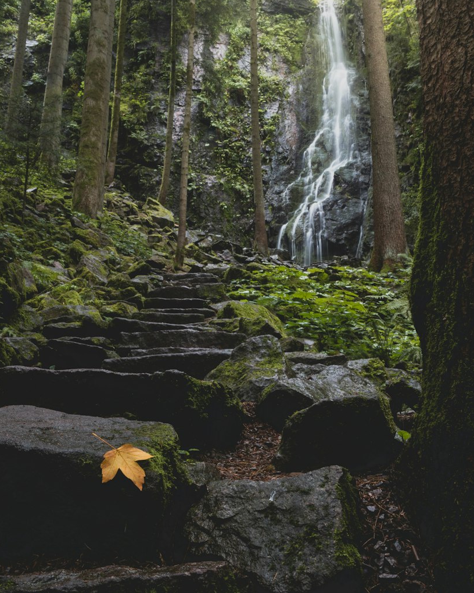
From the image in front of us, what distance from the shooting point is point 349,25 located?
21.9 metres

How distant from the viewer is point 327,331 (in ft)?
16.7

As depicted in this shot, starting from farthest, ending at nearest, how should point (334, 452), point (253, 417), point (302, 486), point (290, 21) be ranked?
point (290, 21)
point (253, 417)
point (334, 452)
point (302, 486)

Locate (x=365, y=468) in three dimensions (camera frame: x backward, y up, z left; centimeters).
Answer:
(-229, -91, -67)

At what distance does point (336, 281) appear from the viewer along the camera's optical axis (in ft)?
25.1

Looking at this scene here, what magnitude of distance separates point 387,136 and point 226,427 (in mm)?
8578

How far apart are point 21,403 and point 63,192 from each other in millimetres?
8817

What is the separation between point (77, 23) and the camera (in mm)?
20037

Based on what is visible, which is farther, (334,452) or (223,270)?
(223,270)

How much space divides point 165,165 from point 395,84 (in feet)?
26.8

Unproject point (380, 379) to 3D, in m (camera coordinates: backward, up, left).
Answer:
(-3.44, -0.65, -1.12)

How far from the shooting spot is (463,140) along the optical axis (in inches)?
70.4

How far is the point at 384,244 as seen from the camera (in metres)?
8.93

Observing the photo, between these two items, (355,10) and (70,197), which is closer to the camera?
(70,197)

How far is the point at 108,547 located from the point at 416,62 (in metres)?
12.8

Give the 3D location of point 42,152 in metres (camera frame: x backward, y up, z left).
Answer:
(-8.19, 2.67, 3.62)

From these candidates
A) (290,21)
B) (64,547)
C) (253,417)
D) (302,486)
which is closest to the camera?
(64,547)

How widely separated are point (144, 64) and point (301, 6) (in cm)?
1074

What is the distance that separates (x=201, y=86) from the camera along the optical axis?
2072cm

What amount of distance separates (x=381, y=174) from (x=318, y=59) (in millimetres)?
16831

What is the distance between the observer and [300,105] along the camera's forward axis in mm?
21628

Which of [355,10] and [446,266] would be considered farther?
[355,10]

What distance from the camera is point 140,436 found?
1852mm
